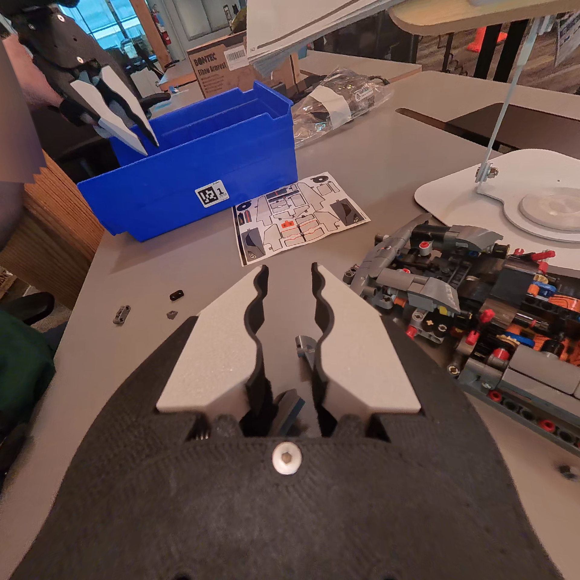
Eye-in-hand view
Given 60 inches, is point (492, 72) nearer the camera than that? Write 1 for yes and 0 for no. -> 0
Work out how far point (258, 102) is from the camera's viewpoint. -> around 17.8 inches
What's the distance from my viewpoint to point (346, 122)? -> around 19.2 inches
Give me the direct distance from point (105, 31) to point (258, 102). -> around 242.4 inches
